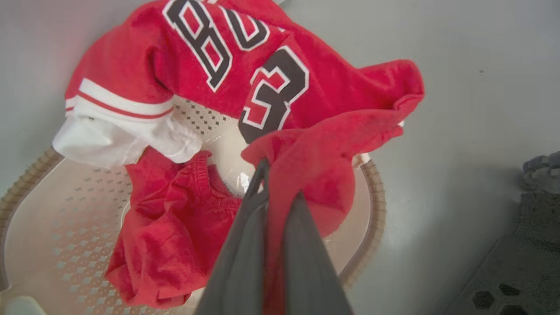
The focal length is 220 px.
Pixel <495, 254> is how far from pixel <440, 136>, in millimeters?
Roughly 215 millimeters.

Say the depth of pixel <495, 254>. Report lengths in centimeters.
Roughly 34.0 centimeters.

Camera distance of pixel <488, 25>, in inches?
Roughly 15.3 inches.

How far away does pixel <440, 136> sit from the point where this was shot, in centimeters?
Roughly 36.1 centimeters.

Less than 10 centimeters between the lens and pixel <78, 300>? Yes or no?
No.

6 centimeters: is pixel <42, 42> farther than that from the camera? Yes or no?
Yes.

